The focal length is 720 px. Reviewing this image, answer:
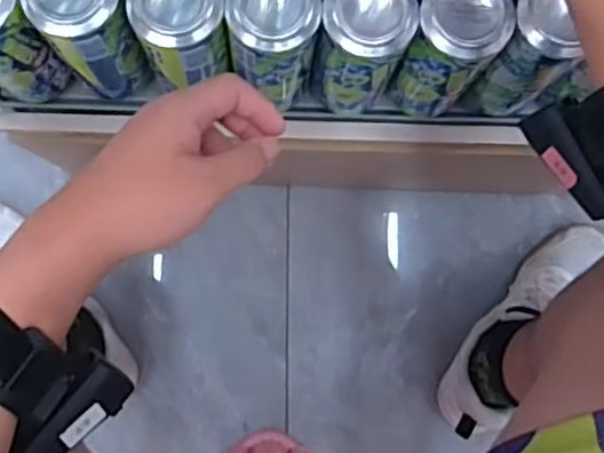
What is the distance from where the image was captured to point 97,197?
0.35 m

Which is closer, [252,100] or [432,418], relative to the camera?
[252,100]

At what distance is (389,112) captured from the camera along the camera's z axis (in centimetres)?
65.2

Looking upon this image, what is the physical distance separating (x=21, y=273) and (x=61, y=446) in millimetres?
101

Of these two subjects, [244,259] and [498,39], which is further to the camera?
[244,259]

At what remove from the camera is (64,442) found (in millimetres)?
375

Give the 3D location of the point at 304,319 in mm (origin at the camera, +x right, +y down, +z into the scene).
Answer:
(4, 120, 935)

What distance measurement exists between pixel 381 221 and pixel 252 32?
0.49m

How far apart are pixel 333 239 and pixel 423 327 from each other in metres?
0.17

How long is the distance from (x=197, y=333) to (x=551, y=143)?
0.61 meters

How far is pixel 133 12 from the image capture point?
0.49 m

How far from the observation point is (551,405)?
1.516 ft

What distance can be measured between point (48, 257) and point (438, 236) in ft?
2.27

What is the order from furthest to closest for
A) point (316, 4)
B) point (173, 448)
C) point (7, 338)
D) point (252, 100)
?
point (173, 448) → point (316, 4) → point (252, 100) → point (7, 338)

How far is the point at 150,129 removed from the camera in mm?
368

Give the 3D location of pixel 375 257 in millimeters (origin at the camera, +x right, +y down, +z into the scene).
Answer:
(96, 41, 941)

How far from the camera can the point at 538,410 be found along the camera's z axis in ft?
1.55

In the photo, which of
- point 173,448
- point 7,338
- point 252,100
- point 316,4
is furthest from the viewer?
point 173,448

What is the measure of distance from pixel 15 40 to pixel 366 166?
0.53 m

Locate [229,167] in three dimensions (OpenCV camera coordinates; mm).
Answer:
(-38, -31, 373)

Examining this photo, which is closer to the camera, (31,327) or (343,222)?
(31,327)

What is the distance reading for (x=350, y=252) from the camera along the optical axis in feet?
3.07

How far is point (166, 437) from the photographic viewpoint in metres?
0.91
